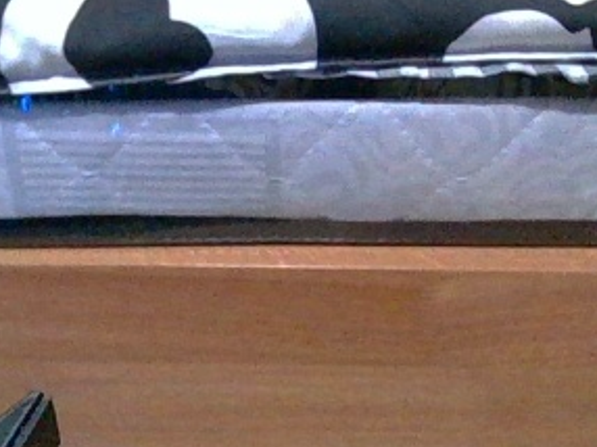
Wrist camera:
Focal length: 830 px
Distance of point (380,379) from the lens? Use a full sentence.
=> Point (380,379) has a depth from the camera of 0.335 meters.
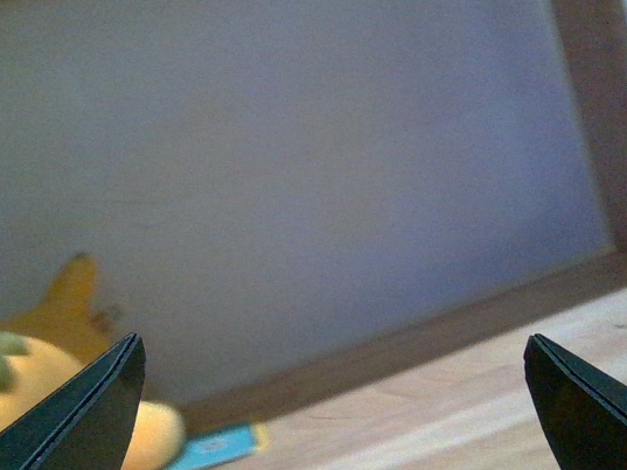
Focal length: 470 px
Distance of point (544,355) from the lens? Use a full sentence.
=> Point (544,355) has a depth from the camera of 0.094 meters.
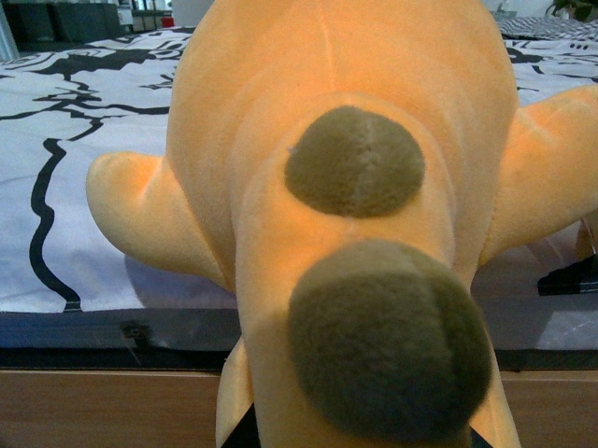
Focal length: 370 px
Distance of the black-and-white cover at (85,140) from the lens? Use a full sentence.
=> The black-and-white cover at (85,140) has a depth from the camera of 0.248 meters.
